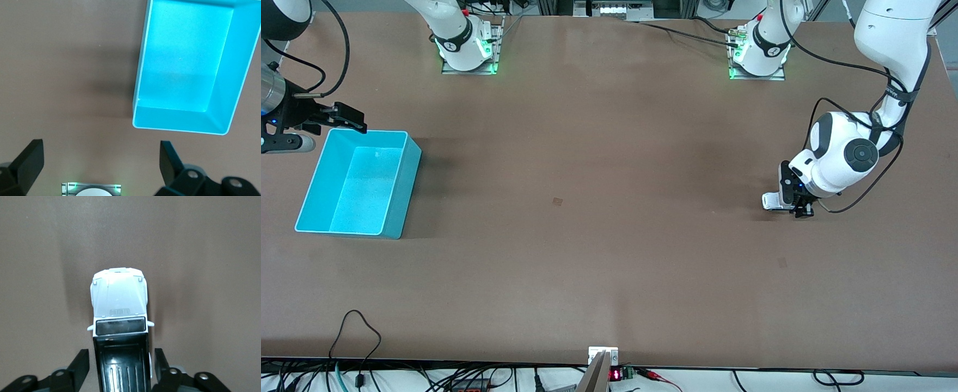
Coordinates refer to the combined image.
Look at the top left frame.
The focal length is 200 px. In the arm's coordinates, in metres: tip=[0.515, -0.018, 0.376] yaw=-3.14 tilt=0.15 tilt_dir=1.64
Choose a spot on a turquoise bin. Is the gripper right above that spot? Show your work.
Turquoise bin: pixel (142, 68)
Going straight down, the gripper lands at: (109, 58)
Gap right in the picture ≈ 0.073 m
Gap up in the picture ≈ -0.004 m
Picture right, in the arm's axes = (cos(yaw), sin(yaw)) = (cos(-3.14), sin(-3.14)) = (-1.000, -0.002)
Picture up, in the arm's axes = (-sin(yaw), cos(yaw)) = (0.002, -1.000)
Move = gap right × picture right + gap up × picture up = 0.073 × (-1.000, -0.002) + (-0.004) × (0.002, -1.000) = (-0.073, 0.004) m
Goal = tip + move = (0.515, -0.018) + (-0.073, 0.004) = (0.442, -0.014) m
Length of the move = √((-0.073)² + 0.004²) = 0.073 m
Lined up (within 0.02 m)? 0.073 ≥ 0.02, so no
